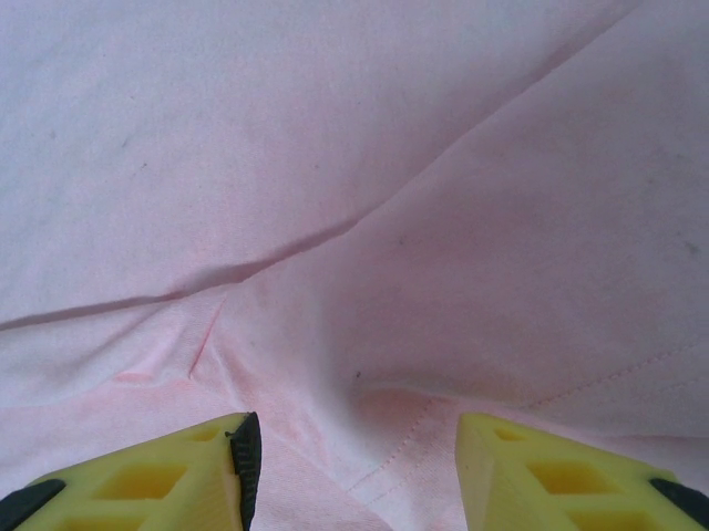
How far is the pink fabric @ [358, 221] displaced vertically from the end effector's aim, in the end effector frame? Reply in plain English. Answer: The pink fabric is 25 millimeters up.
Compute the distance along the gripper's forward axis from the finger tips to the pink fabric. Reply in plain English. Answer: 66 millimeters.
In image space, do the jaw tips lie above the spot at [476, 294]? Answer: No.
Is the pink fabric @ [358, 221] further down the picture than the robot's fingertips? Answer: No.
